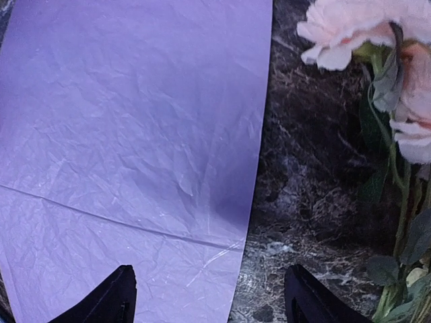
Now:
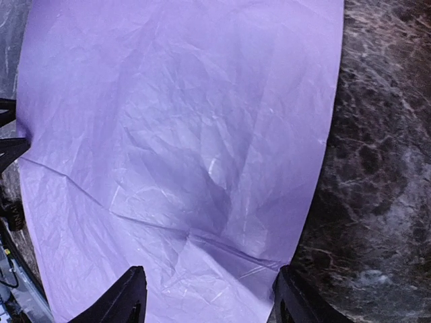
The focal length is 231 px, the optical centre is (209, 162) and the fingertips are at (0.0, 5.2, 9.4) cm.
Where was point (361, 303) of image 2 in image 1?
[275, 269]
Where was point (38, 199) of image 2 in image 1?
[10, 222]
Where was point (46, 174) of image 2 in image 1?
[18, 197]
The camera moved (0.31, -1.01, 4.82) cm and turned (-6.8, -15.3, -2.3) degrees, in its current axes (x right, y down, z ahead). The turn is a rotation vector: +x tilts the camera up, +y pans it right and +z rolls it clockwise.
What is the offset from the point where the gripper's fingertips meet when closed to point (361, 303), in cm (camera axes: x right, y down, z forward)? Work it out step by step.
In image 1: (275, 269)
Lens distortion: too large to triangulate
Estimated depth ≈ 7.8 cm
Right of the camera ≈ 7.2 cm
Down from the camera ≈ 6.7 cm
Offset = (right, down, depth) - fingertips = (7.2, 6.7, 7.8) - (0.0, 5.2, 9.4) = (7.2, 1.5, -1.6) cm
Is that point where the fingertips would close? no
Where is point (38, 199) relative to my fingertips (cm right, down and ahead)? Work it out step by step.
In image 1: (10, 222)
Lens distortion: too large to triangulate
Estimated depth ≈ 19.6 cm
Right of the camera ≈ -18.1 cm
Down from the camera ≈ 4.0 cm
Offset = (right, down, depth) - fingertips = (-18.1, 4.0, 19.6) - (0.0, 5.2, 9.4) = (-18.1, -1.2, 10.2) cm
Is that point where the fingertips would close? no
